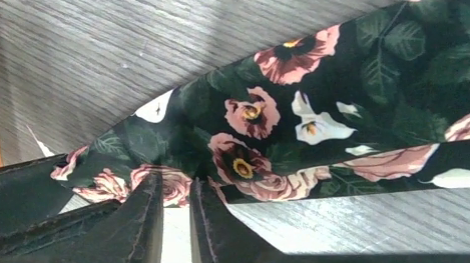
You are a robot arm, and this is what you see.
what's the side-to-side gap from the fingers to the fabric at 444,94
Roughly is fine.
right by 5 centimeters
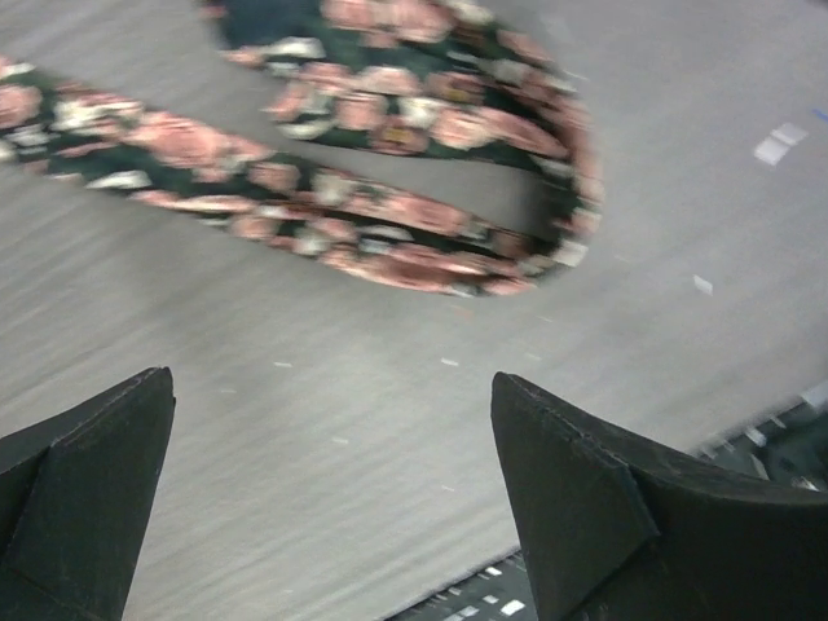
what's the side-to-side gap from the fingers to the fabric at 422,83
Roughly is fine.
right by 4 centimeters
